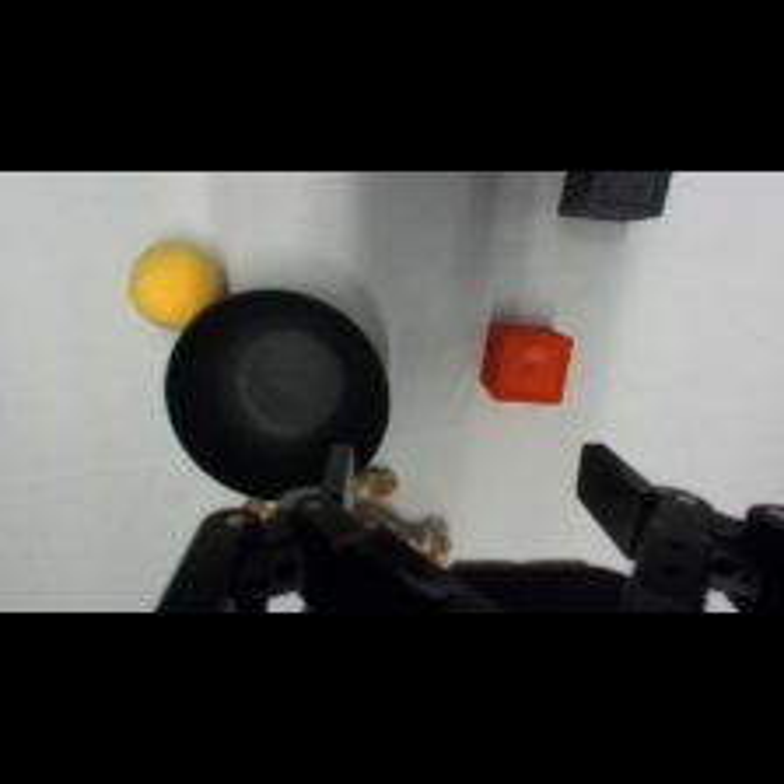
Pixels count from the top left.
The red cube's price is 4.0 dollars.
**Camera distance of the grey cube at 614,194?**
The camera is 29.3 cm from the grey cube at 614,194.

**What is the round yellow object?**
A yellow ball

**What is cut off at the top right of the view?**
A dark block

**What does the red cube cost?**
The red cube costs 4.0 dollars.

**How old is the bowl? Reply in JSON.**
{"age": null, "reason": "can't tell from the photo"}

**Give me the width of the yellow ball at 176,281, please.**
About 6.5 cm across.

